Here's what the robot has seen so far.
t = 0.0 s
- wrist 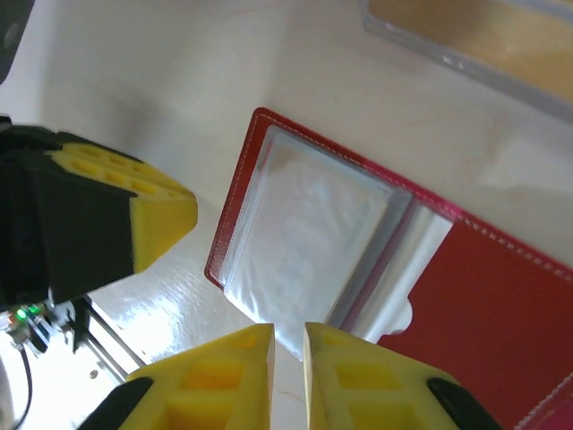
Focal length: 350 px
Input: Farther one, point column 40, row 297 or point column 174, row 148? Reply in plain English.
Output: Between point column 40, row 297 and point column 174, row 148, the more distant from the lens is point column 174, row 148.
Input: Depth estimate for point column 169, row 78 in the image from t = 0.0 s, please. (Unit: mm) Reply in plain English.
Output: Looking through the camera, point column 169, row 78 in the image from t = 0.0 s is about 202 mm away.
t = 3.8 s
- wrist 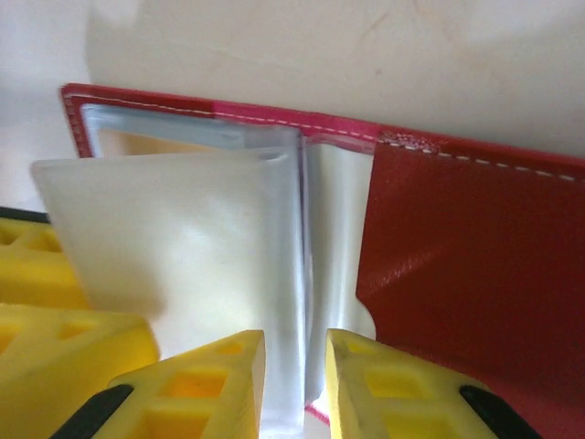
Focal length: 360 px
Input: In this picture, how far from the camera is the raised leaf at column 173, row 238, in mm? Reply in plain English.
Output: The camera depth at the raised leaf at column 173, row 238 is 84 mm.
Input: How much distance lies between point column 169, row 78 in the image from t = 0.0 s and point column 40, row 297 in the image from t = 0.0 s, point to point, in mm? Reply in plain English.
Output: From point column 169, row 78 in the image from t = 0.0 s to point column 40, row 297 in the image from t = 0.0 s it is 132 mm.
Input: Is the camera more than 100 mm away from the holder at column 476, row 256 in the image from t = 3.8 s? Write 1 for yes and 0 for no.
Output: 0
